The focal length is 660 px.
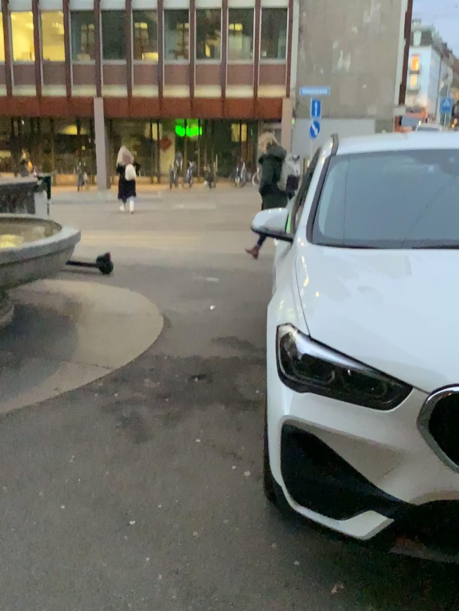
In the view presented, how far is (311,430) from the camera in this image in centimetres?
219

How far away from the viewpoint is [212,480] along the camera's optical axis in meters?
2.98

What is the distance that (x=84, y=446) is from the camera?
330cm

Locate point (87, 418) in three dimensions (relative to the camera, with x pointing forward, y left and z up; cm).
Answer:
(363, 78, -63)

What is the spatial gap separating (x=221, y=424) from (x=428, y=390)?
174 centimetres

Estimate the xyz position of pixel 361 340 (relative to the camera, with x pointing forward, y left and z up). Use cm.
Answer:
(218, -43, -12)

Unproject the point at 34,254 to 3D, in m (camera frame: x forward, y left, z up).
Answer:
(4.75, 1.41, 0.37)

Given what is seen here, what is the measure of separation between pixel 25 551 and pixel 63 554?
141mm

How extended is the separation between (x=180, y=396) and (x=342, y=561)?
69.2 inches

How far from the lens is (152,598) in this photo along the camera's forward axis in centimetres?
218

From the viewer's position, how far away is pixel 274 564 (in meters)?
2.37

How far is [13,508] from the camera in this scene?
270cm

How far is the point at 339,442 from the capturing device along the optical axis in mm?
2137

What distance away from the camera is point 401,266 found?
106 inches

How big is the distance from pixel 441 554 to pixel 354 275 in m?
1.07

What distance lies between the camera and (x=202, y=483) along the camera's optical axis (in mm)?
2955
